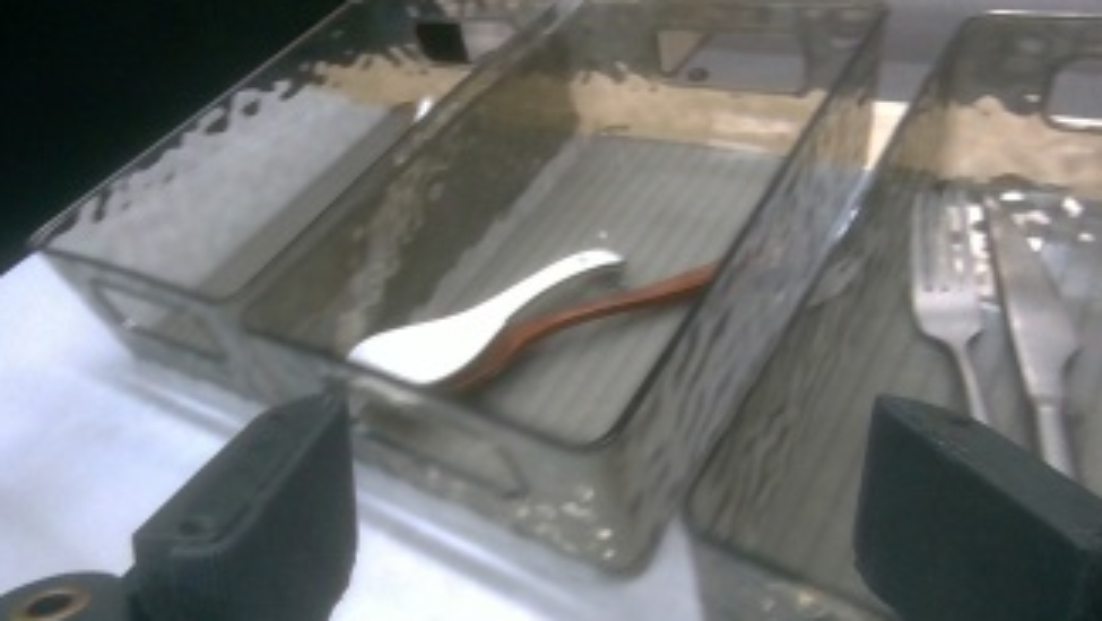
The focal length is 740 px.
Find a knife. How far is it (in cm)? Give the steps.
Pixel: (1039, 327)
Edges: (1011, 341), (1070, 325)
Span in the image = √((1070 - 1011)² + (341 - 325)²) = 61 px
Physical span ≈ 2.3 cm
Depth = focal length × physical span / span in the image = 740 × 2.3 / 61 = 27.9 cm
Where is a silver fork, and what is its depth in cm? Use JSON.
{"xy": [940, 256], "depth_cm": 30.6}
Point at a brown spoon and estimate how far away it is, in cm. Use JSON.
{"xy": [666, 293], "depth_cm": 32.2}
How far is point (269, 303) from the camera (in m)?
0.280
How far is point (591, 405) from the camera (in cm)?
30.0
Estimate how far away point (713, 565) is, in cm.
17.5
